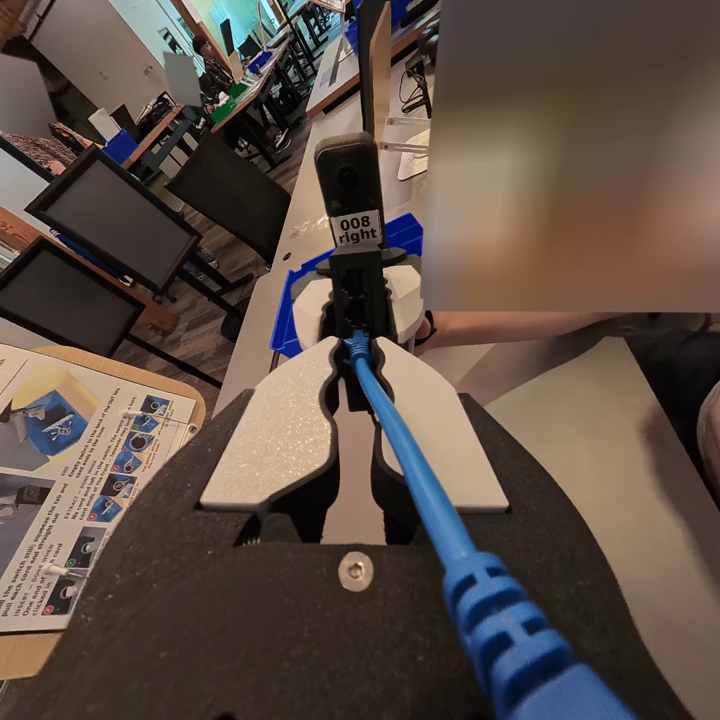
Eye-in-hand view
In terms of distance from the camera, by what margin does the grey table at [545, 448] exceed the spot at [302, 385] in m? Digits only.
0.25
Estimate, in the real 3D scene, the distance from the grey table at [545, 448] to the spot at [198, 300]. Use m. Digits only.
3.38
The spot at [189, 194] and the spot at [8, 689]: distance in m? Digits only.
2.82
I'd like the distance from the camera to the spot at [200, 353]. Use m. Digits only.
2.48
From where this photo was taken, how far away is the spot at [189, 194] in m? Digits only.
1.11
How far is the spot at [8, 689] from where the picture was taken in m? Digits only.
1.67
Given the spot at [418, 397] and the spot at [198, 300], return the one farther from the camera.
spot at [198, 300]
